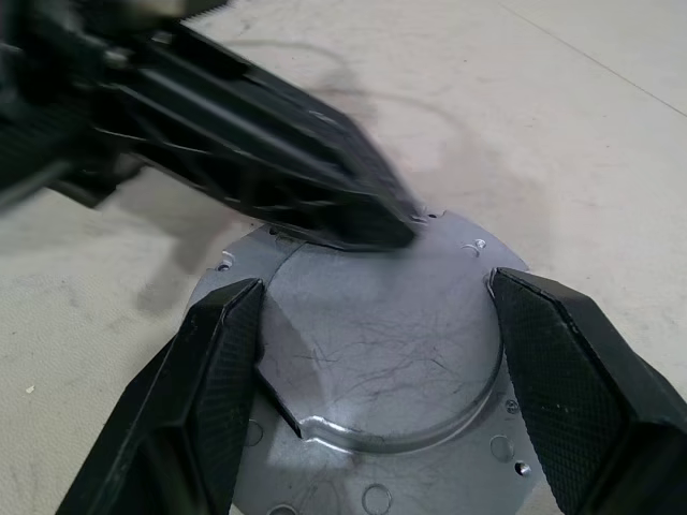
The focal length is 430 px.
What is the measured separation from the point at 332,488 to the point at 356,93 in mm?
183

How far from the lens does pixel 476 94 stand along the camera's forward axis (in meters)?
0.215

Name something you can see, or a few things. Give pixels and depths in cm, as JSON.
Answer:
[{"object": "lid", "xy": [381, 343], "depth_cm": 9.6}, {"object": "motor housing", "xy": [323, 472], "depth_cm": 8.2}]

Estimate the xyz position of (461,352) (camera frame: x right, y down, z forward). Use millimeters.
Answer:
(28, 21, 96)

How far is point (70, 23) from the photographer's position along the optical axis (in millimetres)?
78

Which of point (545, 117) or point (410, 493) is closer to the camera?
point (410, 493)

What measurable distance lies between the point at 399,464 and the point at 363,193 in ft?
0.182

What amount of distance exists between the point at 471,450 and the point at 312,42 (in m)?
0.228

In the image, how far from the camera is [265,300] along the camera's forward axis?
10.2 cm

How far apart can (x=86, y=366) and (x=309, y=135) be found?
0.095 metres

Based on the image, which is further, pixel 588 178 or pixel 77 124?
pixel 588 178

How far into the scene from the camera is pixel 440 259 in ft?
0.365

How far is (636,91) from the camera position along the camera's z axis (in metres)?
0.220

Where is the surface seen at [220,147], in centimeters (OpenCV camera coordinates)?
(-2.3, -2.2, 8.4)

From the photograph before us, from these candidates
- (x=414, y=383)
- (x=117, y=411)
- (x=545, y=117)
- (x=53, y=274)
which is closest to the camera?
(x=117, y=411)

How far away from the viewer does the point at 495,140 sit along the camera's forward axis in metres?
0.193

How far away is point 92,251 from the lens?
5.76 inches

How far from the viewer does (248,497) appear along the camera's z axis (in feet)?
0.257
